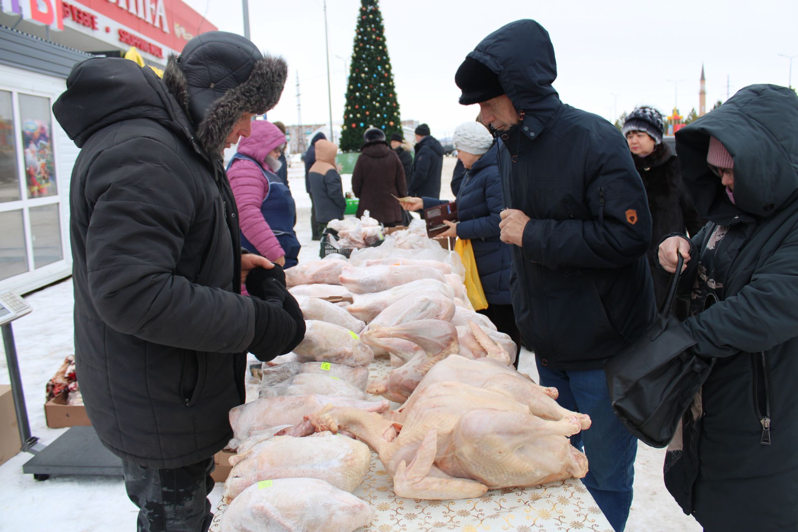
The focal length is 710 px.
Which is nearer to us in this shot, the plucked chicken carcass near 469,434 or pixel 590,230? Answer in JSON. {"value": "plucked chicken carcass near 469,434"}
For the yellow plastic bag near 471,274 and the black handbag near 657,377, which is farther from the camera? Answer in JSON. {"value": "yellow plastic bag"}
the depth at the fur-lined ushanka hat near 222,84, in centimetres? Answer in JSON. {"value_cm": 169}
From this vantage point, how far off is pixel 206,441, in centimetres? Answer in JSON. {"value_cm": 173}
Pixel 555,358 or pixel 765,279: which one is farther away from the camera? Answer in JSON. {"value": "pixel 555,358"}
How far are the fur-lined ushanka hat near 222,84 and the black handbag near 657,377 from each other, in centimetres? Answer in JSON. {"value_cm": 124}
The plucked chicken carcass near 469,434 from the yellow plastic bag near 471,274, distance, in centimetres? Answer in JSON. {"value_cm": 187}
